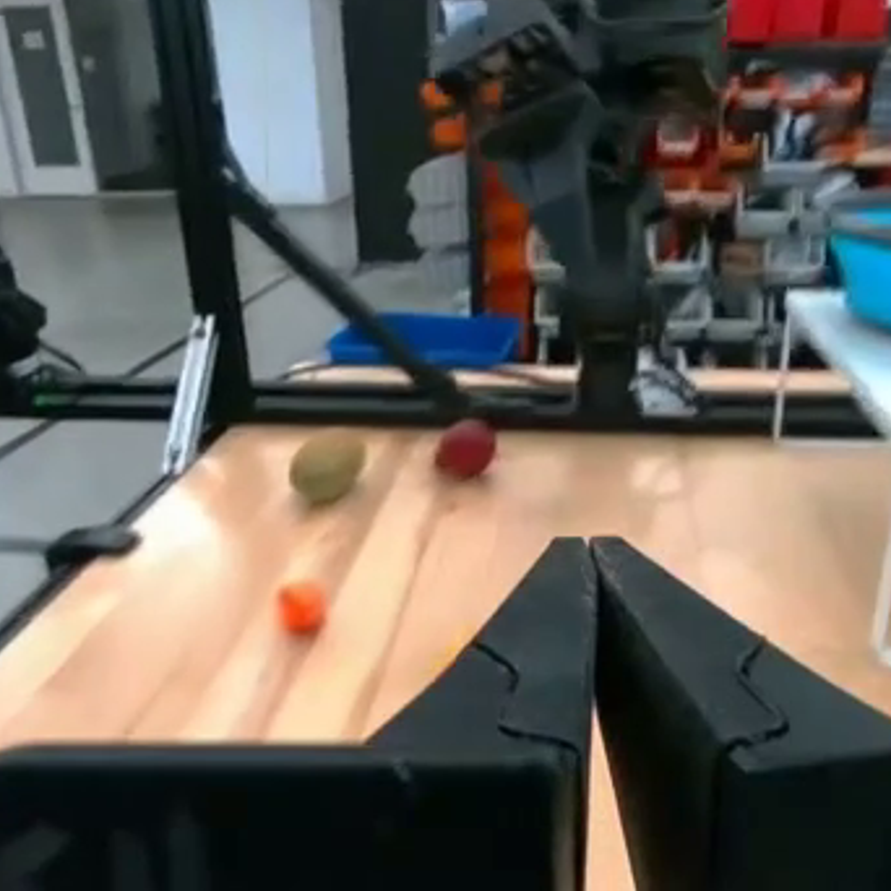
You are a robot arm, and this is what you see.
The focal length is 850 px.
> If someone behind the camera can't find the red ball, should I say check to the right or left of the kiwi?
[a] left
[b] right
b
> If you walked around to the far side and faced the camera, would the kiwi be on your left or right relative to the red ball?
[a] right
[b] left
a
